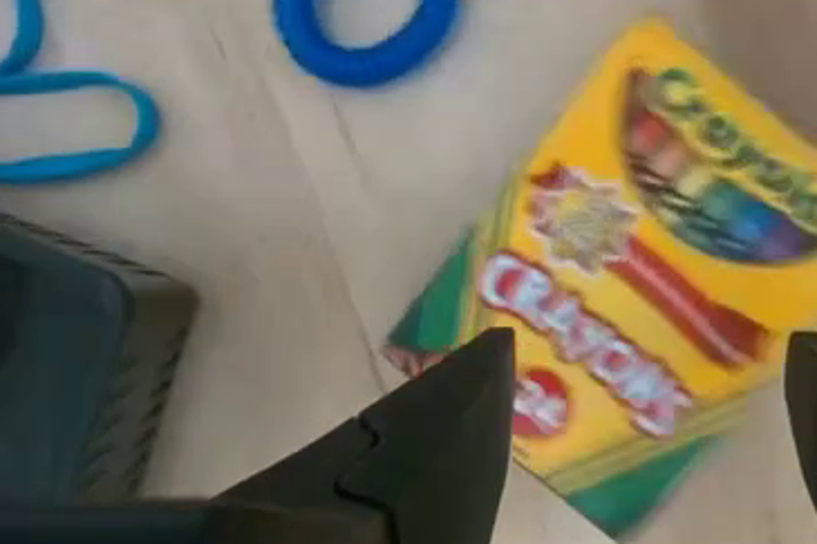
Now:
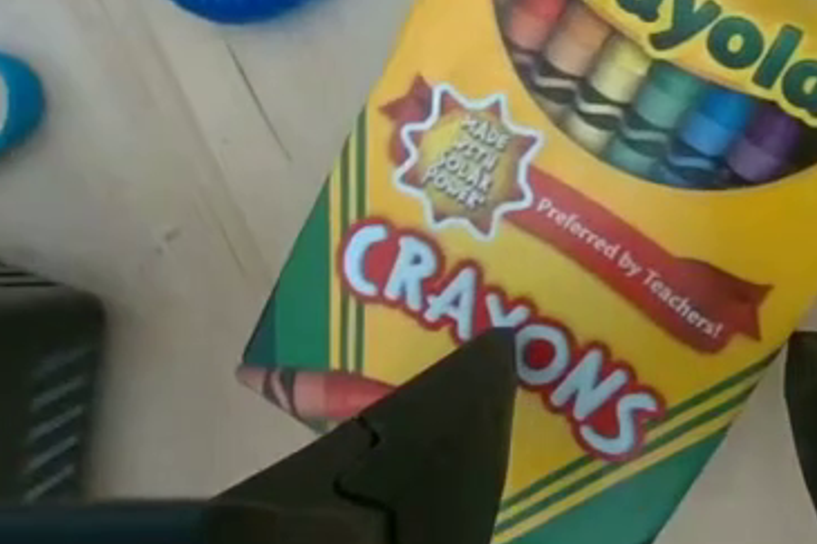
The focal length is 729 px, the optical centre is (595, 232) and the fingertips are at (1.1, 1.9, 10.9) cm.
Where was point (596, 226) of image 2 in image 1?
[665, 278]
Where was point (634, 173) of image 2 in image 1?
[694, 246]
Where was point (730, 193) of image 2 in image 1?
[753, 267]
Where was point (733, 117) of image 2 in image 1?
[760, 220]
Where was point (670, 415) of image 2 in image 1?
[699, 412]
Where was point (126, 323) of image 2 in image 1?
[213, 308]
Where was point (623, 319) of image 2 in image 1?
[675, 342]
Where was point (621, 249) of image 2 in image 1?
[679, 295]
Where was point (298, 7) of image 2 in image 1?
[397, 77]
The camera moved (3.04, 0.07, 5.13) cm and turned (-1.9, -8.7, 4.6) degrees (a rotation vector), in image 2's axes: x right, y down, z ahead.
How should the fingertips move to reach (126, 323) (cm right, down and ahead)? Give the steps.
Match in image 1: (213, 308)
Lens distortion: small
Corrected for the turn = (213, 308) rotated by (1.9, 8.7, -4.6) degrees = (351, 304)
Disparity in x = 351 - 126 = 225 px
Pixels from centre = 351 - 595 = -244 px
Depth = (focal length · move right - pixels from centre · move ahead) / disparity = (729 · 3.04 - (-244) · 5.13) / 225 = (2216.16 - (-1251.72)) / 225 = 3467.88 / 225 = 15.4 cm
Right of the camera = (x - centre x) · depth / focal length = (126 - 595) · 15.4 / 729 = -9.9 cm
Down from the camera = (y - centre y) · depth / focal length = (323 - 232) · 15.4 / 729 = 1.9 cm
Offset = (right, down, depth) - fingertips = (-9.9, 1.9, 15.4) - (1.1, 1.9, 10.9) = (-11.0, 0.0, 4.5) cm
Between the fingers? no
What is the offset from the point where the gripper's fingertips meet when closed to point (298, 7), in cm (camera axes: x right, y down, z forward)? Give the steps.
Match in image 1: (397, 77)
Lens distortion: small
Corrected for the turn = (397, 77) rotated by (1.9, 8.7, -4.6) degrees = (499, 68)
Disparity in x = 499 - 298 = 201 px
Pixels from centre = 499 - 595 = -96 px
Depth = (focal length · move right - pixels from centre · move ahead) / disparity = (729 · 3.04 - (-96) · 5.13) / 201 = (2216.16 - (-492.48)) / 201 = 2708.64 / 201 = 13.5 cm
Right of the camera = (x - centre x) · depth / focal length = (298 - 595) · 13.5 / 729 = -5.5 cm
Down from the camera = (y - centre y) · depth / focal length = (7 - 232) · 13.5 / 729 = -4.2 cm
Offset = (right, down, depth) - fingertips = (-5.5, -4.2, 13.5) - (1.1, 1.9, 10.9) = (-6.6, -6.1, 2.6) cm
Between the fingers? no
